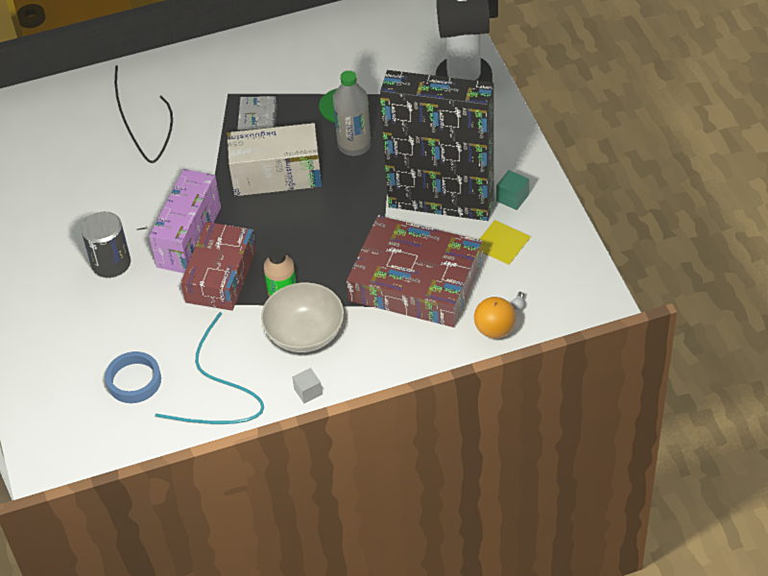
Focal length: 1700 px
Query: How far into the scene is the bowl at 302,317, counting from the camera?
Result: 305 cm
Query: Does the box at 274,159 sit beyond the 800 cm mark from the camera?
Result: no
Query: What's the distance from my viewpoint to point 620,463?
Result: 319 cm
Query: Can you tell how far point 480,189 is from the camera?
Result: 311 cm
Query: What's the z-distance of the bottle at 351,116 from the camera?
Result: 321 cm
